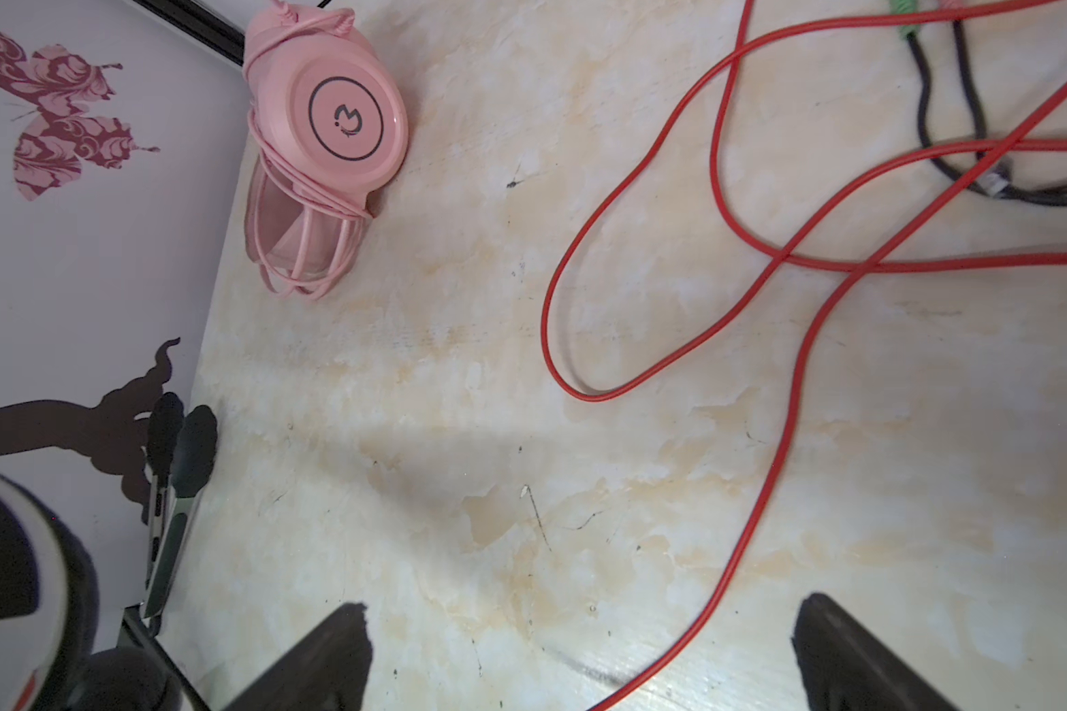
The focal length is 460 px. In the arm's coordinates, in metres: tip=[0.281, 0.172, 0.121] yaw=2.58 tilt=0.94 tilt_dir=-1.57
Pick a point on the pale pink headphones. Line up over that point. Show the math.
Pale pink headphones: at (325, 119)
Spot straight below the gripper: (738, 564)
Gap right in the image ≈ -0.241 m
Gap up in the image ≈ 0.268 m
Image right, in the arm's axes = (cos(yaw), sin(yaw)) = (cos(2.58), sin(2.58)) = (-0.846, 0.533)
Image up, in the arm's axes = (-sin(yaw), cos(yaw)) = (-0.533, -0.846)
Move = gap right · image right + gap up · image up = -0.241 · (-0.846, 0.533) + 0.268 · (-0.533, -0.846) = (0.061, -0.355) m
New position = tip + move = (0.281, 0.172) + (0.061, -0.355) = (0.342, -0.183) m
Length of the move = √(0.061² + (-0.355)²) = 0.360 m
Lined up already (within 0.02 m)? 0.360 ≥ 0.02, so no
